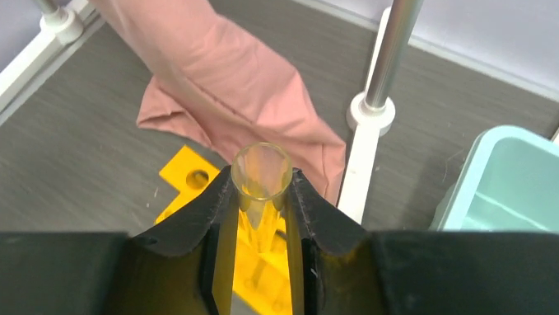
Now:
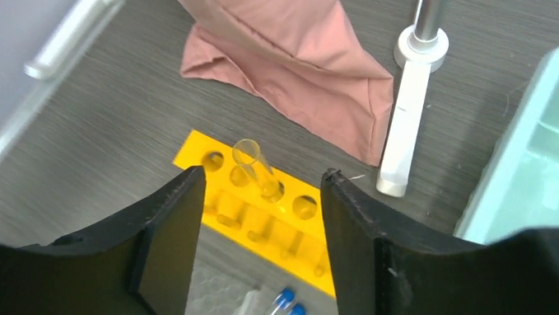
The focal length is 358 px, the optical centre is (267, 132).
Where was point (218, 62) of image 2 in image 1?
[176, 115]
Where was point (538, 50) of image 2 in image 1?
[471, 122]
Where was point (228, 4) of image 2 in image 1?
[193, 76]
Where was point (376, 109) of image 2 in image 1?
[329, 173]
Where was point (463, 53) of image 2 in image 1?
[408, 120]
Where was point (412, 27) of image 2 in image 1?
[363, 94]
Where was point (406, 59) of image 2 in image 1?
[357, 123]
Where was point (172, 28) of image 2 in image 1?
[131, 76]
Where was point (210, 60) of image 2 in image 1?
[168, 113]
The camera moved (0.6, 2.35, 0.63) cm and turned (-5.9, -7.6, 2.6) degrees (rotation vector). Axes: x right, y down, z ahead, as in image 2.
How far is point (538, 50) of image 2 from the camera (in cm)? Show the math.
Same point in image 1: (471, 122)
Lens distortion: small
Without the rotation = (471, 122) rotated by (5.9, 7.6, -2.6) degrees = (540, 71)
Parallax in y = 71 − 50 = 21 px
Pixels from centre = 71 − 132 = -61 px
Depth = (focal length × move down − pixels from centre × move ahead) ÷ parallax = (358 × 2.35 − (-61) × 0.63) ÷ 21 = (841.3 − (-38.43)) ÷ 21 = 879.73 ÷ 21 = 41.9 cm
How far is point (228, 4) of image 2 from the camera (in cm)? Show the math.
Same point in image 1: (193, 76)
Lens distortion: small
Without the rotation = (193, 76) rotated by (5.9, 7.6, -2.6) degrees = (237, 41)
Parallax in y = 41 − 4 = 37 px
Pixels from centre = 41 − 132 = -91 px
Depth = (focal length × move down − pixels from centre × move ahead) ÷ parallax = (358 × 2.35 − (-91) × 0.63) ÷ 37 = (841.3 − (-57.33)) ÷ 37 = 898.63 ÷ 37 = 24.3 cm
